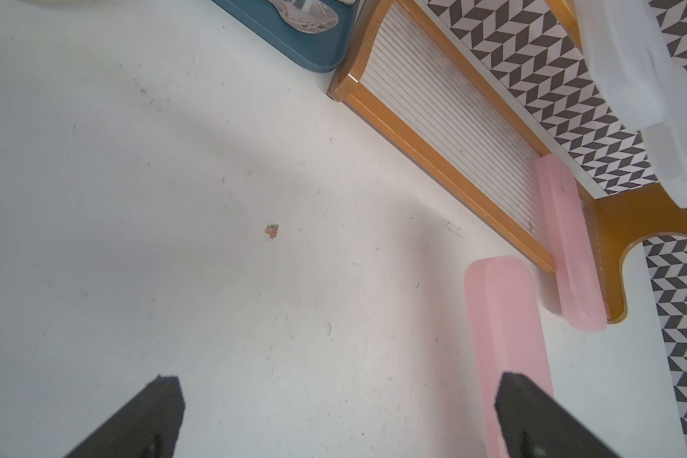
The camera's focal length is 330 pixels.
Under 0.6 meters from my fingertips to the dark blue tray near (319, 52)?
Yes
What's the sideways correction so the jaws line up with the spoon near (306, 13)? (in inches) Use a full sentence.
Relative to the jaws, the side-to-side position of the spoon near (306, 13) is 0.5 inches left.
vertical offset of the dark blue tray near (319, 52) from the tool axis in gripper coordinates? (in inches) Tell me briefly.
You'd move 2.3 inches up.
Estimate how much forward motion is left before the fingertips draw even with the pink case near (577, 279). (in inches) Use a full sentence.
Looking down the gripper's axis, the fingertips are behind the pink case near (577, 279) by 9.9 inches.
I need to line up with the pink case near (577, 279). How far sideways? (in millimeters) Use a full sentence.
In the left-right direction, the pink case near (577, 279) is displaced from the claw by 308 millimeters right.
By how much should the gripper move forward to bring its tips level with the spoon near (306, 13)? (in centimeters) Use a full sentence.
Along the gripper's pointing direction, the spoon near (306, 13) lies ahead of the fingertips by 26.5 centimeters.
